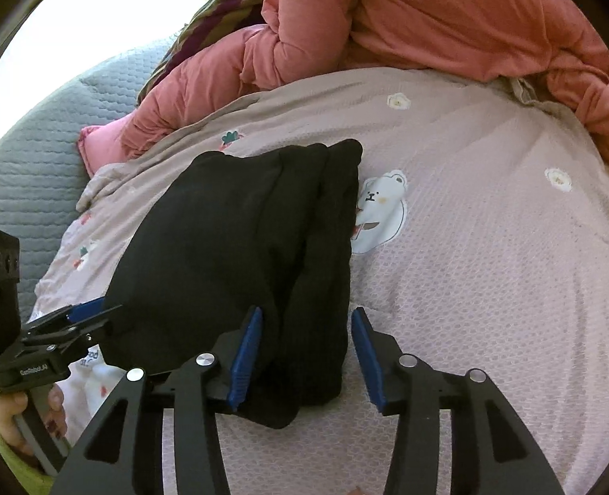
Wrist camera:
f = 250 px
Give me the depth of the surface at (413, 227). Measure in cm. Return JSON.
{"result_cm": 16.7}

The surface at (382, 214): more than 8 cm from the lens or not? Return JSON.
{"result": true}

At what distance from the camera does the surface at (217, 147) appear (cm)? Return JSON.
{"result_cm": 39.4}

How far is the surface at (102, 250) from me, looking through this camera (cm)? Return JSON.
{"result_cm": 35.1}

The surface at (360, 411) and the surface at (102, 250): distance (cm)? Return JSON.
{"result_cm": 49.2}

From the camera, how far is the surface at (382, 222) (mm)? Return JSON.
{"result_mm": 183}

